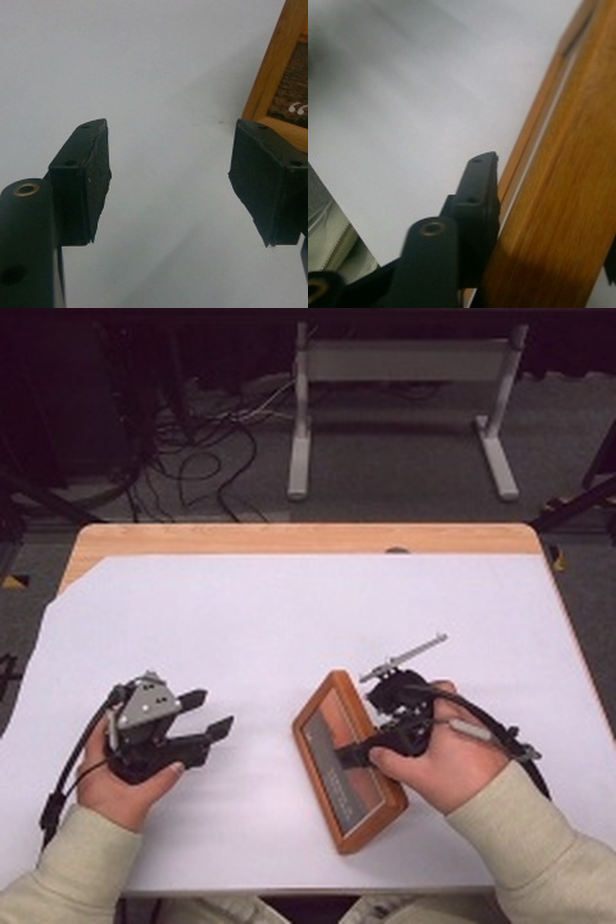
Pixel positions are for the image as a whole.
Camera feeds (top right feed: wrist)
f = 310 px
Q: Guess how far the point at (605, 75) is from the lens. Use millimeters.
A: ~61 millimeters
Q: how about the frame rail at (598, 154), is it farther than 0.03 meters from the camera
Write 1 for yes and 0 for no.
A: 1
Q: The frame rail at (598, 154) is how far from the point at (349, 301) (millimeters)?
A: ~58 millimeters
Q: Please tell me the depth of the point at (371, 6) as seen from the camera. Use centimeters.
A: ~27.7 centimeters
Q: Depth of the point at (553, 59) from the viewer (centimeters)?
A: ~18.2 centimeters
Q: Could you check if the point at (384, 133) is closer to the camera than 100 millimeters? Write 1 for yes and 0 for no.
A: 0
